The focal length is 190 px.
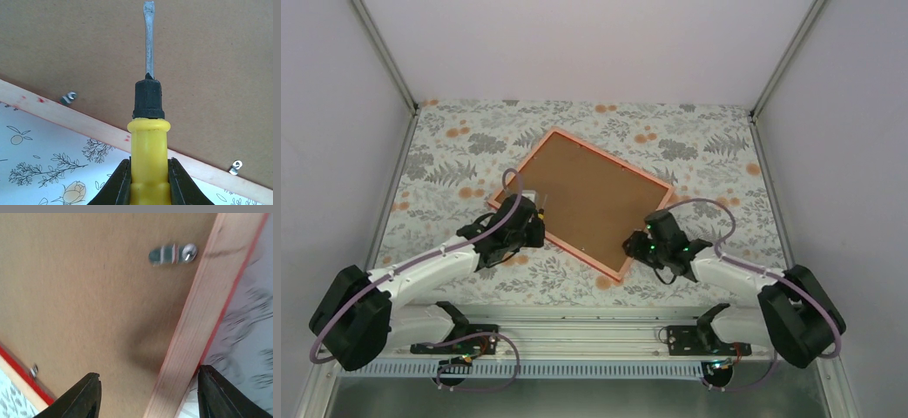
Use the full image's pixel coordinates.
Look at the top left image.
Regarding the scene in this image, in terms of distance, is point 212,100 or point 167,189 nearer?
point 167,189

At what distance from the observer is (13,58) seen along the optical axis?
158 mm

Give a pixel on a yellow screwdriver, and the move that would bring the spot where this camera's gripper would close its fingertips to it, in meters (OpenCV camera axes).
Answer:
(147, 141), offset (-0.002, -0.019, -0.020)

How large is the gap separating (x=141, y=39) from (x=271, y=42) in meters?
0.179

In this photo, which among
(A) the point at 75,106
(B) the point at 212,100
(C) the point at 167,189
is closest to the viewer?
(C) the point at 167,189

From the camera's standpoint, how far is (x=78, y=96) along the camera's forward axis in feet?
0.538

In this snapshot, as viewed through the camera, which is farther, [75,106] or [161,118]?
[75,106]

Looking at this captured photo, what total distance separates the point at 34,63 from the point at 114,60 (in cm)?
6.9

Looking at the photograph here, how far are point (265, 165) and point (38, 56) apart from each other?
25.2cm

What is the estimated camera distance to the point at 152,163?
7.2 cm

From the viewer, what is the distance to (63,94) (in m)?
0.162

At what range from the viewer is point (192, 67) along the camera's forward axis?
19.6 centimetres

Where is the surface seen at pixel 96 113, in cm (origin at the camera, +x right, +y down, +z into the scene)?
(-3.5, 1.0, 16.5)

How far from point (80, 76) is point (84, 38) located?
3.8 cm

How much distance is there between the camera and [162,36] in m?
0.195

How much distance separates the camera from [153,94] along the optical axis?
81mm

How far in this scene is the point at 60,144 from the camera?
0.535ft

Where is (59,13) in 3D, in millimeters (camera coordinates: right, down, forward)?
(-72, -83, 175)
